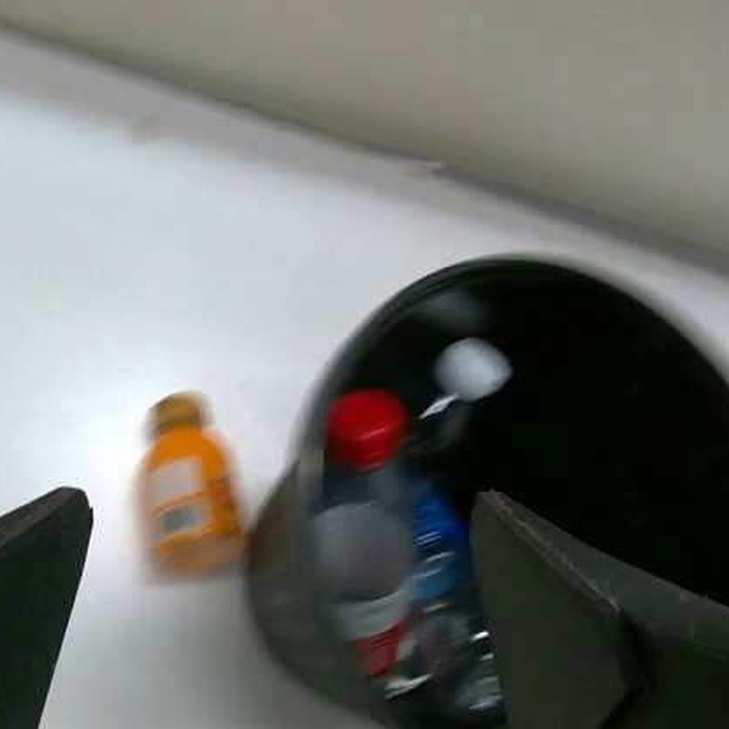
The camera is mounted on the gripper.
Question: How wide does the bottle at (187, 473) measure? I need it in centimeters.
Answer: 5.7

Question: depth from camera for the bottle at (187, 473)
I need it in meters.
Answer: 0.448

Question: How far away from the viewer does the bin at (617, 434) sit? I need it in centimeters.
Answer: 37.7

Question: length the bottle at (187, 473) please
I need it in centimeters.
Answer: 12.2

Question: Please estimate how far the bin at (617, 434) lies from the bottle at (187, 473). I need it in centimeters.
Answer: 25.9

